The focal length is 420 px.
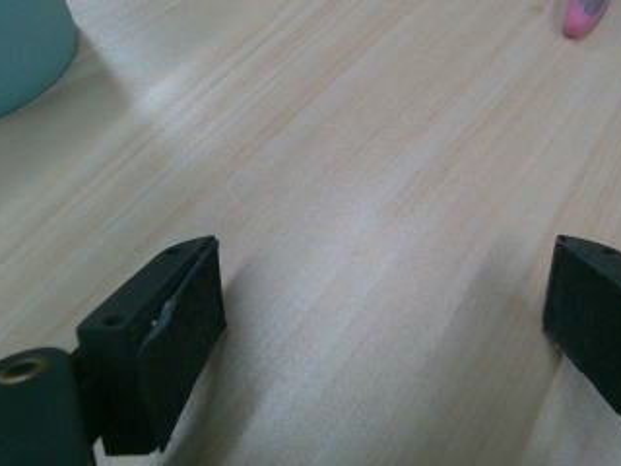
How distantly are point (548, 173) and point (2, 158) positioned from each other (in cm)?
16.6

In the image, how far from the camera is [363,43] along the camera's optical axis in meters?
0.15

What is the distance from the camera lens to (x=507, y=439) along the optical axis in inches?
3.52

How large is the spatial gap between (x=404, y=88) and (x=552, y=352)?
0.09 meters

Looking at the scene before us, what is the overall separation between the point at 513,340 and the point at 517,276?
1.7 cm

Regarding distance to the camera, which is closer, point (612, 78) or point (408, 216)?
point (408, 216)

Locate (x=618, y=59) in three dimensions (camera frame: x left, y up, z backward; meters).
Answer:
(-0.111, 0.063, -0.142)

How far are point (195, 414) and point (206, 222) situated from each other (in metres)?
0.05

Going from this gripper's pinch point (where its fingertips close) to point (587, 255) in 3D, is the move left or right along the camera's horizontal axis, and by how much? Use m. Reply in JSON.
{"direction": "right", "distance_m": 0.034}

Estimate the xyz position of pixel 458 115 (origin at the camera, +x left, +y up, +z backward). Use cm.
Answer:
(-4.9, 3.8, -13.4)

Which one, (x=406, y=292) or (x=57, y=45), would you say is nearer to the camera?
(x=406, y=292)

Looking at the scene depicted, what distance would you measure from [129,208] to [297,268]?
0.05 meters

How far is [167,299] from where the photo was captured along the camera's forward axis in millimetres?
71

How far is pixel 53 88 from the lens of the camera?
14.8 cm

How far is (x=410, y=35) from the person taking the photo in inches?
6.04

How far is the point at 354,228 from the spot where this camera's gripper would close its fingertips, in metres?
0.01

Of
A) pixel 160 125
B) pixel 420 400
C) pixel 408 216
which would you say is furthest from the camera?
pixel 160 125

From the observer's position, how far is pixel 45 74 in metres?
0.14

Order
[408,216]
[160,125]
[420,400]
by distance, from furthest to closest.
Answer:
[160,125], [408,216], [420,400]

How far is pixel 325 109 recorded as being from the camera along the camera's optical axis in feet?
0.45

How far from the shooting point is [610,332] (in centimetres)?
6.9

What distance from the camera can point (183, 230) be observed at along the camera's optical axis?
0.393 ft

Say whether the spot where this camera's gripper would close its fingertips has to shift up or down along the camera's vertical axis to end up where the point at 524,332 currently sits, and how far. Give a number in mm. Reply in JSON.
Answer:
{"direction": "down", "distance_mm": 18}

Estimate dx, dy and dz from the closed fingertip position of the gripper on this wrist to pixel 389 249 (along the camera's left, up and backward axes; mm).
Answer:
(-2, 2, -2)

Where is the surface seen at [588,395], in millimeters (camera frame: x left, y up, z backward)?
(-65, -38, -93)
